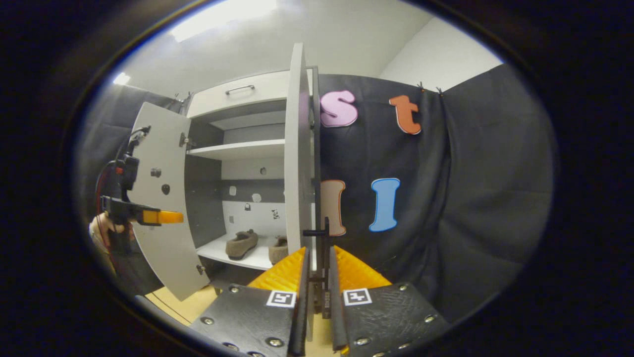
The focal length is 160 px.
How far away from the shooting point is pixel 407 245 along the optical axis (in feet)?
2.41

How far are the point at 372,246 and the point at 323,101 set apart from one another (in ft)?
2.90

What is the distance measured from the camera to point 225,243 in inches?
23.43

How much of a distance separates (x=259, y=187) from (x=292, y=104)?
625 millimetres

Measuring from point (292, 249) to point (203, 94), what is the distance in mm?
700

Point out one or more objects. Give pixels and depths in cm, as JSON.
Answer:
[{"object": "shoes", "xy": [240, 244], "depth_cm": 51.2}]

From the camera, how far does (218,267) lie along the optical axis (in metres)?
0.55

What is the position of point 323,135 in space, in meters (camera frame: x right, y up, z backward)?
(0.026, 0.250, -0.723)

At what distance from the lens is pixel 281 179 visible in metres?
0.72

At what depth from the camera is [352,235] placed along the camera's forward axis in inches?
28.88

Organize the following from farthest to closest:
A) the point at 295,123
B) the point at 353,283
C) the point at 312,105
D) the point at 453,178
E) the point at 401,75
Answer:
1. the point at 401,75
2. the point at 453,178
3. the point at 312,105
4. the point at 295,123
5. the point at 353,283

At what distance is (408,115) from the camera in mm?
701

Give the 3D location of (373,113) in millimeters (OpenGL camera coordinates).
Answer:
(283, 398, -706)

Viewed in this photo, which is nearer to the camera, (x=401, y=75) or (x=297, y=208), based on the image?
(x=297, y=208)

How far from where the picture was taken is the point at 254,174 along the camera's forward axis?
0.72 metres

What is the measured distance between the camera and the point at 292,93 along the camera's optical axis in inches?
6.44

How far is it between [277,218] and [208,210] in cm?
33.9

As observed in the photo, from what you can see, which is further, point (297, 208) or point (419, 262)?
point (419, 262)
